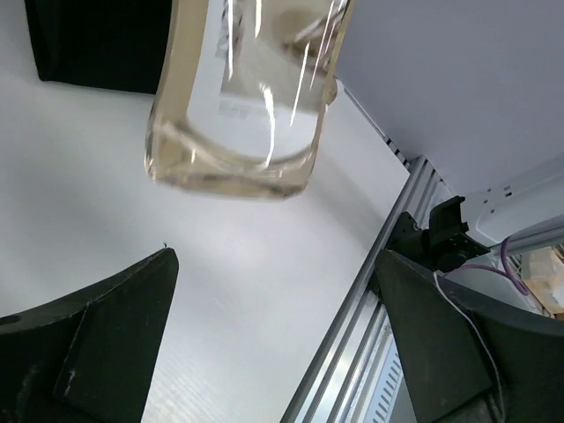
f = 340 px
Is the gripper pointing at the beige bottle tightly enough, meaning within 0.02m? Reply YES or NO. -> NO.
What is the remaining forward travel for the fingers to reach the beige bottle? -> 0.067m.
